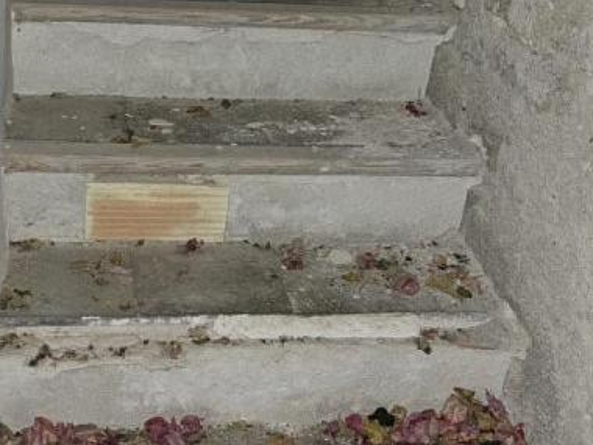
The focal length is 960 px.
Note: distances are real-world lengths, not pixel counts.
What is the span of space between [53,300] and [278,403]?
54 centimetres

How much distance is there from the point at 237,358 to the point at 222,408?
15 centimetres

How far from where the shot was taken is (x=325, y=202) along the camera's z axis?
7.54ft

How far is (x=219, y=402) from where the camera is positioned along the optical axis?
2.09 meters

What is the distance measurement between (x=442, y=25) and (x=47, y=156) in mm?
1045

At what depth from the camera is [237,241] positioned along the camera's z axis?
2312mm

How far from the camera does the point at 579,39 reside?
1913 mm

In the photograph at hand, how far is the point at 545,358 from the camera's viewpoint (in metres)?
2.07

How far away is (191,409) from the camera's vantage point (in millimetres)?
2089

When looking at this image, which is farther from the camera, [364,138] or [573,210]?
[364,138]

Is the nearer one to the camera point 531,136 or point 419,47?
point 531,136

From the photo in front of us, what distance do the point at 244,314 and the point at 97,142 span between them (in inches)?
20.4

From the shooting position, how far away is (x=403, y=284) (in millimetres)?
2221

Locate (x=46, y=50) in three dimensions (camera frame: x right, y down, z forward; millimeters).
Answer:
(-611, -418, 2303)

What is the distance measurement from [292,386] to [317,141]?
59cm

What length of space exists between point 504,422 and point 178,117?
104 centimetres

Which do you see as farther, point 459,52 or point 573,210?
point 459,52

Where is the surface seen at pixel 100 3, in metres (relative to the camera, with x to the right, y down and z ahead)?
(-0.47, -0.52, 2.26)

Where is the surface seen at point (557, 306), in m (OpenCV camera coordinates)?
(0.53, 0.17, 2.01)

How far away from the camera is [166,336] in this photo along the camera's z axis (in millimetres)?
2006

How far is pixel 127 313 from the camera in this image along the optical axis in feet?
6.53
